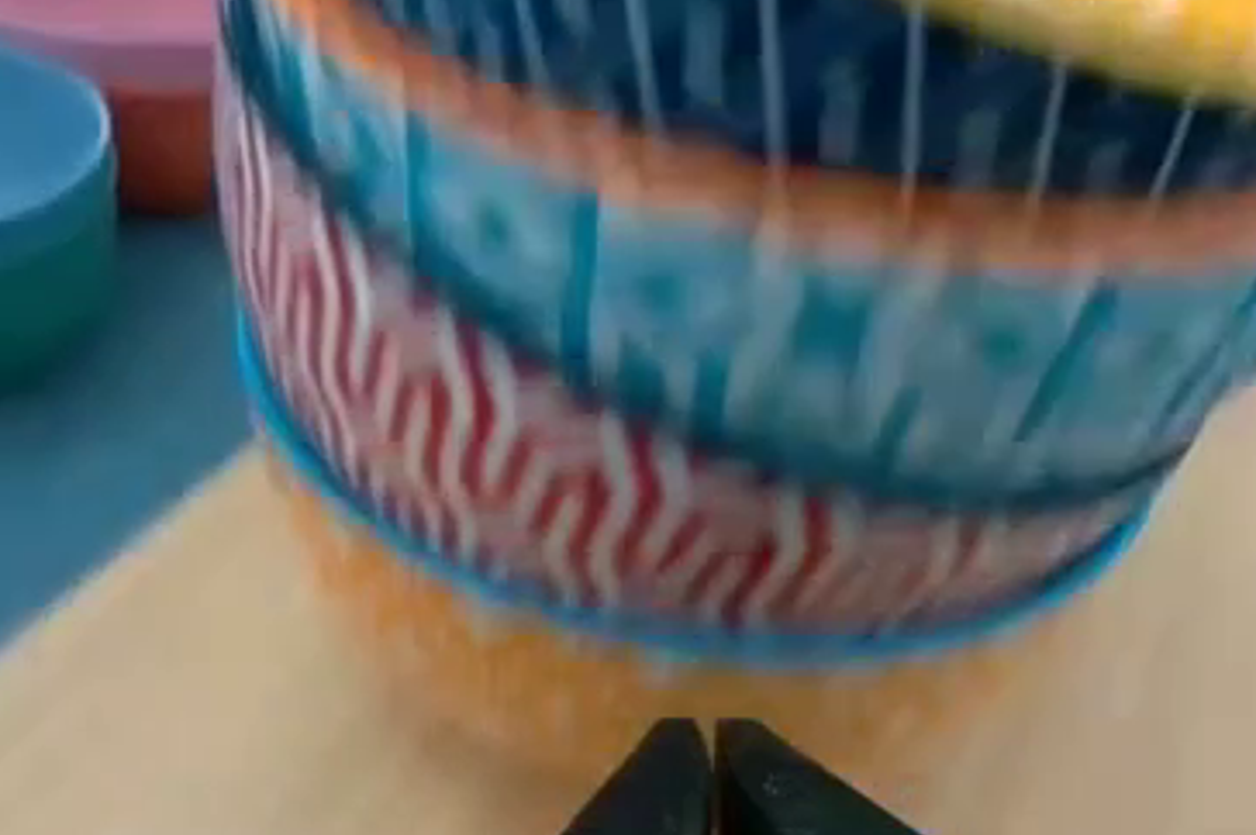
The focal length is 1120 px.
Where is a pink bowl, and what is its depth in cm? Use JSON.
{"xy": [553, 495], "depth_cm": 10.3}
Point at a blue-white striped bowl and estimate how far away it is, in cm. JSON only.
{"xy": [715, 43], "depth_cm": 7.1}
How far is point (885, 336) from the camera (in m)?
0.085
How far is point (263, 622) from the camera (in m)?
0.169
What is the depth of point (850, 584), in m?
0.109
